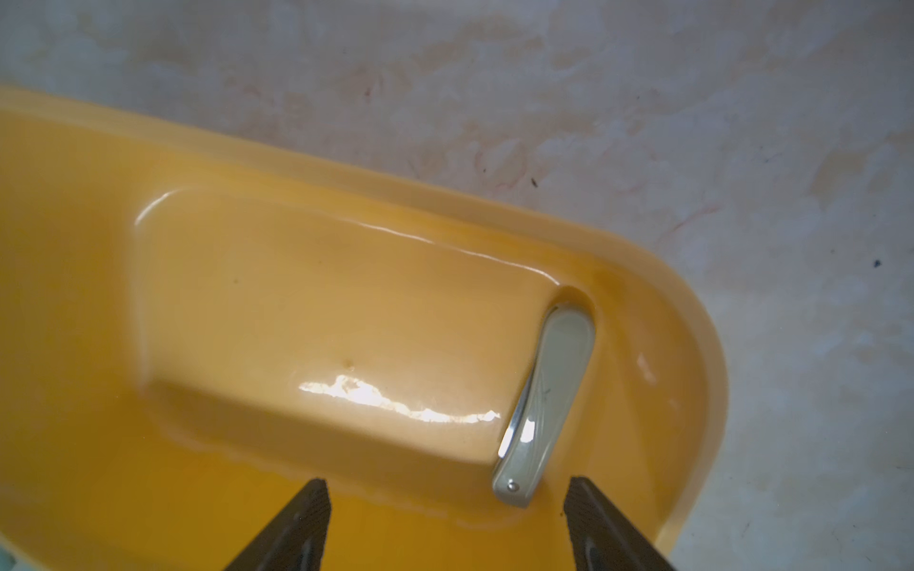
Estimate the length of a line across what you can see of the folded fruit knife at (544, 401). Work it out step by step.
Physical span: about 9.9 cm
Edges: (510, 504), (580, 299)
Span in pixels = sqrt((580 - 510)^2 + (504 - 299)^2) = 217 px
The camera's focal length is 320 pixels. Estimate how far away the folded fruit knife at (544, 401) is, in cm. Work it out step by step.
Depth = focal length * physical span / span in pixels = 320 * 9.9 / 217 = 14.6 cm
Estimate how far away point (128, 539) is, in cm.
13.4
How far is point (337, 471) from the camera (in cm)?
17.4
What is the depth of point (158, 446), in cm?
16.1
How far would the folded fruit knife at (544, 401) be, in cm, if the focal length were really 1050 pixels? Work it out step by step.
Depth = focal length * physical span / span in pixels = 1050 * 9.9 / 217 = 47.9 cm
